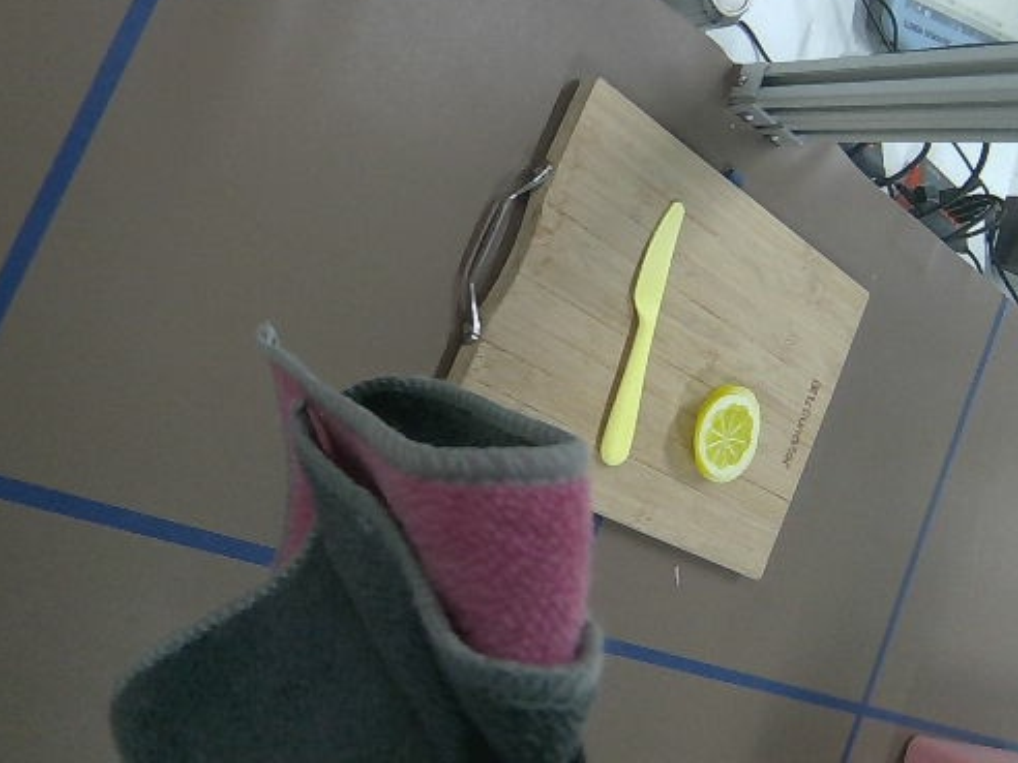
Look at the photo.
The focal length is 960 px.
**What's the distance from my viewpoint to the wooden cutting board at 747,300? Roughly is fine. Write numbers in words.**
sixty-seven centimetres

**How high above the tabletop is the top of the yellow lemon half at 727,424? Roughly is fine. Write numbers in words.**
three centimetres

